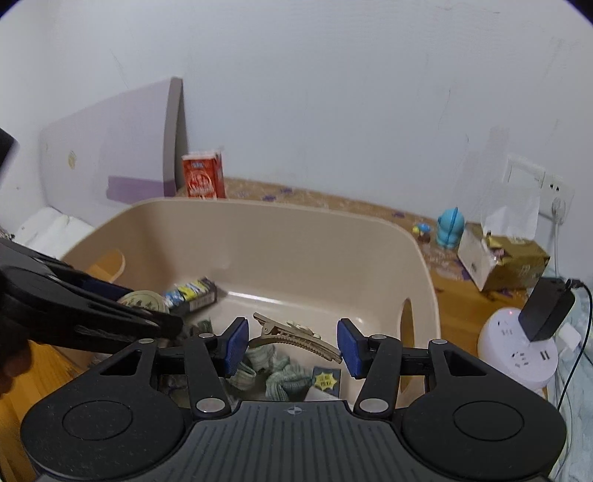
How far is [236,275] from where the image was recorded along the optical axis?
31.4 cm

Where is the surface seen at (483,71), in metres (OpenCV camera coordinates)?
(0.335, -0.339, 0.319)

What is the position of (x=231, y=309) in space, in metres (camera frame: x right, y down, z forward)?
(-0.073, 0.055, 0.307)

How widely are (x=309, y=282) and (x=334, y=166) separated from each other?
1.165 ft

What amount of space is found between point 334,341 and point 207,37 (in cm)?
72.3

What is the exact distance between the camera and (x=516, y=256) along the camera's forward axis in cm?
30.0

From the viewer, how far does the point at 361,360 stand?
0.10m

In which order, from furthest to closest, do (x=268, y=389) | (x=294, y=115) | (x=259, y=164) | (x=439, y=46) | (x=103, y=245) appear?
(x=259, y=164) → (x=294, y=115) → (x=439, y=46) → (x=103, y=245) → (x=268, y=389)

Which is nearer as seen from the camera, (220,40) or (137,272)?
(137,272)

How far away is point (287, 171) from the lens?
0.62 m

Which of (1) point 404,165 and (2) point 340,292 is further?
(1) point 404,165

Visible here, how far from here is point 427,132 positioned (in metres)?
0.44

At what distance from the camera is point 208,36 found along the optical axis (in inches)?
19.41

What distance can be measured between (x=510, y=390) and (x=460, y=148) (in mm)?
510

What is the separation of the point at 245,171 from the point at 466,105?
0.53 metres

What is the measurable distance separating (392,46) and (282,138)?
315mm

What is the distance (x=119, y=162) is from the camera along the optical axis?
2.428 ft

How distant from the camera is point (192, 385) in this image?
64 mm

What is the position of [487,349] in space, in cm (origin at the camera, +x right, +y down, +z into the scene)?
(20.3, 9.4, 23.1)

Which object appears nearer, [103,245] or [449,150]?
[103,245]

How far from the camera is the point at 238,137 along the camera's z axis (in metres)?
0.62

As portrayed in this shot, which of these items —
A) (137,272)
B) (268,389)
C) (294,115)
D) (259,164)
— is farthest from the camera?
(259,164)

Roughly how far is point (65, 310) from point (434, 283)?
397 millimetres
